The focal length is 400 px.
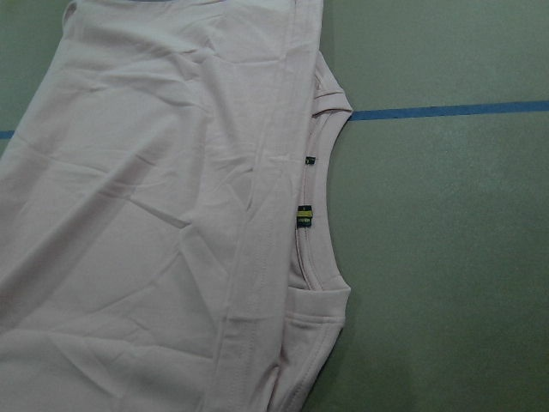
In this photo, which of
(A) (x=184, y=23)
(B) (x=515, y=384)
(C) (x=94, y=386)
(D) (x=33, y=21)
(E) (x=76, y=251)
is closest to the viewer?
(B) (x=515, y=384)

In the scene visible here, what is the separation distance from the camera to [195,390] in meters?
0.250

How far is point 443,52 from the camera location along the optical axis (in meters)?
0.347

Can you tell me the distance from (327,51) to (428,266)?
226 mm

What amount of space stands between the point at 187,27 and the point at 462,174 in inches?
12.84

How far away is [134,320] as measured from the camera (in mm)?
281

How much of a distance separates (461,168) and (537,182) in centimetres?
5.0

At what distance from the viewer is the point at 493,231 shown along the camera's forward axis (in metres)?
0.263

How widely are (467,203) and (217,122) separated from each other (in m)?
0.216

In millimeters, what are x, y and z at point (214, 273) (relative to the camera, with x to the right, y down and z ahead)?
(-44, 50, 286)

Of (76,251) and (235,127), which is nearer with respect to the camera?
(76,251)

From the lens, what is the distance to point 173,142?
1.169ft

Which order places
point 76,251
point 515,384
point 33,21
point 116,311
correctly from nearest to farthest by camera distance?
point 515,384 → point 116,311 → point 76,251 → point 33,21

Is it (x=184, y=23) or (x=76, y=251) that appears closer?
(x=76, y=251)

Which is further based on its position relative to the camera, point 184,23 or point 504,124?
point 184,23

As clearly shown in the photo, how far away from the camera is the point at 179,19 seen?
446 millimetres

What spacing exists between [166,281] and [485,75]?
0.993ft

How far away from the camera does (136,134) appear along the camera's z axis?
0.371 m

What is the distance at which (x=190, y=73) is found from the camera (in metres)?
0.398

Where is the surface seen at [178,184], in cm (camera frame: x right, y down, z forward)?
(-8.1, -1.6, 33.1)

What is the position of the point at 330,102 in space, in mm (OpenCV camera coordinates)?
(47, -88, 342)

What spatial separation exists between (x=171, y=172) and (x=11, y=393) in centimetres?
19.6

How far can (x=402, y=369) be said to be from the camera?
23.4cm
